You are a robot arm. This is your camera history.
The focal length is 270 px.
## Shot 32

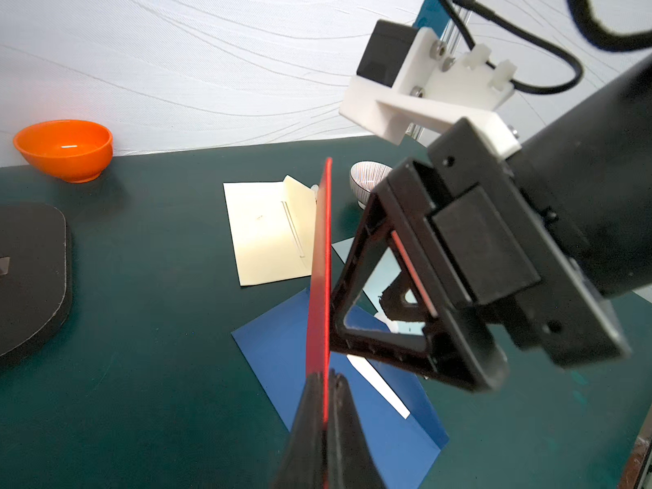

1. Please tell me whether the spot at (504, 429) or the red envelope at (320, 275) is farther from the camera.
the spot at (504, 429)
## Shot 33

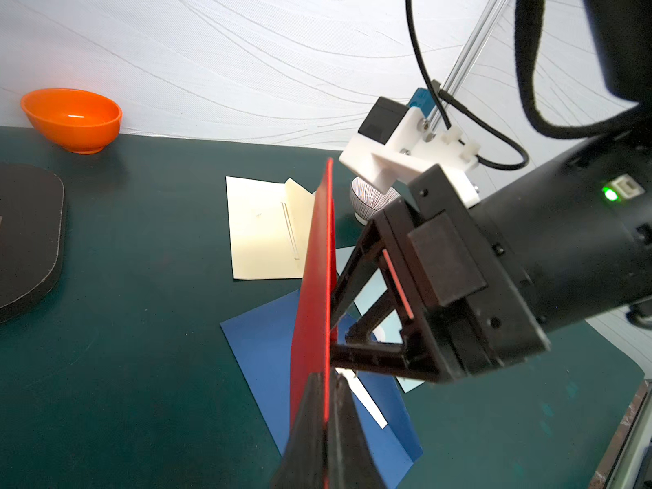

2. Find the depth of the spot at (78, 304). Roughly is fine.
28 centimeters
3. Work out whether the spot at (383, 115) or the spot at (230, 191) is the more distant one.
the spot at (230, 191)
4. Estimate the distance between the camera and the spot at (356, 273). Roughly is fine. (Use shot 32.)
12 centimeters
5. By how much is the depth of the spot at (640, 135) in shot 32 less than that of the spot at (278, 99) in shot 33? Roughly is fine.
52 centimeters
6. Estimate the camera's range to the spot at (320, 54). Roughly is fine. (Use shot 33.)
56 centimeters
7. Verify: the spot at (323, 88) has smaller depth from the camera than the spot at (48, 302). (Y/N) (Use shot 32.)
N
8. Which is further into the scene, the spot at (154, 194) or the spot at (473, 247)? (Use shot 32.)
the spot at (154, 194)
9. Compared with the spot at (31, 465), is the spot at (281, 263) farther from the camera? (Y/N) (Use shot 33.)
Y
